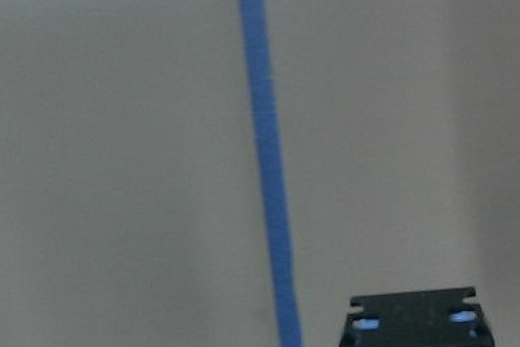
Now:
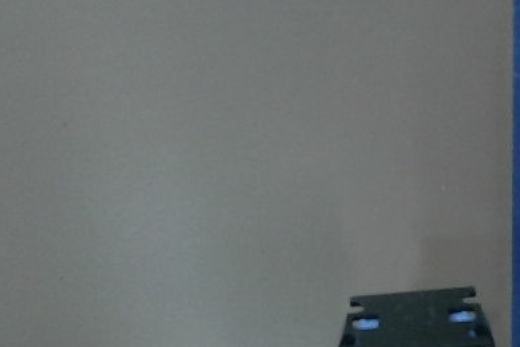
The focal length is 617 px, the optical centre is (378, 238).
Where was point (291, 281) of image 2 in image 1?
[107, 296]
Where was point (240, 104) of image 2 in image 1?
[58, 162]
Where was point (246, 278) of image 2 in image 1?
[72, 296]
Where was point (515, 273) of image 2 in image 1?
[275, 278]
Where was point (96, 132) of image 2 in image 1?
out of view
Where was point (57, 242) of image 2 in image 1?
out of view
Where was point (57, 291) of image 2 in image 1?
out of view
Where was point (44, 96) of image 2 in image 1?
out of view
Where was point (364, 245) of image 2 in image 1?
[161, 264]
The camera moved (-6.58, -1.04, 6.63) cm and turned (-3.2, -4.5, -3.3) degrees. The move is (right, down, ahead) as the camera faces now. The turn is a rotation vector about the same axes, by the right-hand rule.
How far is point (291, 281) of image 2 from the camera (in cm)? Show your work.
Match in image 1: (107, 296)
Lens distortion: small
Without the rotation = (107, 296) rotated by (3.2, 4.5, 3.3) degrees = (162, 246)
Shift in x = 162 − 291 = -129 px
Pixels from centre = 162 − 378 = -216 px
Depth = (focal length × move right − pixels from centre × move ahead) / shift = (617 × (-6.58) − (-216) × 6.63) / (-129) = (-4059.86 − (-1432.08)) / (-129) = -2627.78 / (-129) = 20.4 cm
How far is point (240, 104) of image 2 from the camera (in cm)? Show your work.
Match in image 1: (58, 162)
Lens distortion: small
Without the rotation = (58, 162) rotated by (3.2, 4.5, 3.3) degrees = (120, 114)
Shift in x = 120 − 240 = -120 px
Pixels from centre = 120 − 378 = -258 px
Depth = (focal length × move right − pixels from centre × move ahead) / shift = (617 × (-6.58) − (-258) × 6.63) / (-120) = (-4059.86 − (-1710.54)) / (-120) = -2349.32 / (-120) = 19.6 cm
